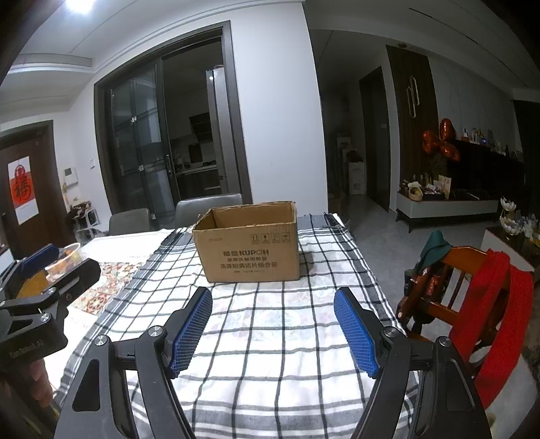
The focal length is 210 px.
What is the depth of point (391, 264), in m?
1.61
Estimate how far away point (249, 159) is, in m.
1.51
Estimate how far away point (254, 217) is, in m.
0.57
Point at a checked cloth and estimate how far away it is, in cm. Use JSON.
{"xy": [272, 369], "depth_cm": 28.0}
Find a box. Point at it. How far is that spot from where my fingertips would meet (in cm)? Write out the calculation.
Where the fingertips would meet: at (274, 290), depth ≈ 12.9 cm
Box: at (250, 242), depth ≈ 44.4 cm
Forward = object depth - fingertip depth = 44.4 - 12.9 = 31.5 cm
Right of the fingertips ≈ -5.0 cm
Down from the fingertips ≈ -1.5 cm
Straight-line distance = √(forward² + right² + down²) = √(31.5² + (-5.0)² + (-1.5)²) = 31.9 cm
